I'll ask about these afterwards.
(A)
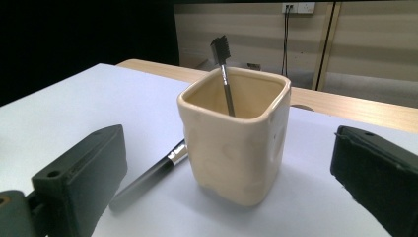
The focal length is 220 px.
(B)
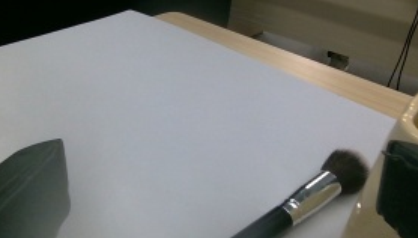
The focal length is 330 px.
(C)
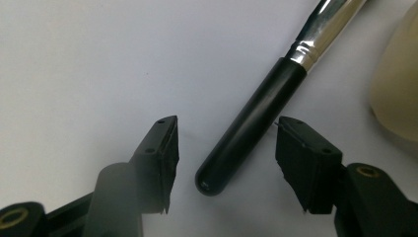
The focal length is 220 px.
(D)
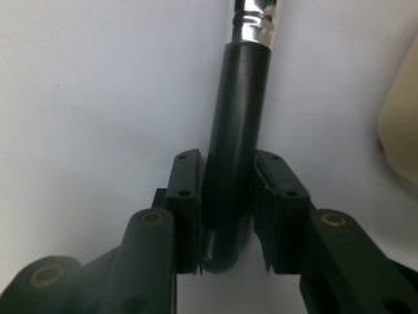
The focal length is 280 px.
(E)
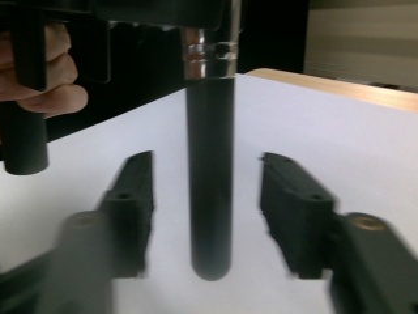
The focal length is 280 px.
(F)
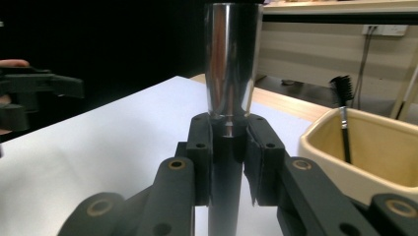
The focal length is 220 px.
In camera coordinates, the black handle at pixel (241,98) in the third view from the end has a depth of 8.0 cm.
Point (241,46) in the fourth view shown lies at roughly 7.9 cm from the camera.
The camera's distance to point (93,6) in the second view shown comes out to 85.5 cm.
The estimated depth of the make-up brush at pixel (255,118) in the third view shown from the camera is 10.5 cm.
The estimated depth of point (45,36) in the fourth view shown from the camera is 11.0 cm.
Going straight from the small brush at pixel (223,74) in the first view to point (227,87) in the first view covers 1.3 cm.
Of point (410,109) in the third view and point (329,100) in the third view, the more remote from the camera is point (329,100) in the third view.
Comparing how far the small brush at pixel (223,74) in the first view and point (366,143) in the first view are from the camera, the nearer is point (366,143) in the first view.
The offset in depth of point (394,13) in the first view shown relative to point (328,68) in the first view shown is -29.1 cm.
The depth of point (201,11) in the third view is 13.2 cm.
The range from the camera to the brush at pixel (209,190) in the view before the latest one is 8.3 cm.
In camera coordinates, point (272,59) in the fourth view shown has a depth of 11.0 cm.
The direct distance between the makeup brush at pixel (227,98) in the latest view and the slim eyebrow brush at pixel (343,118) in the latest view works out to 16.9 cm.
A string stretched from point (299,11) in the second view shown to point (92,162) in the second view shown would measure 144.2 cm.
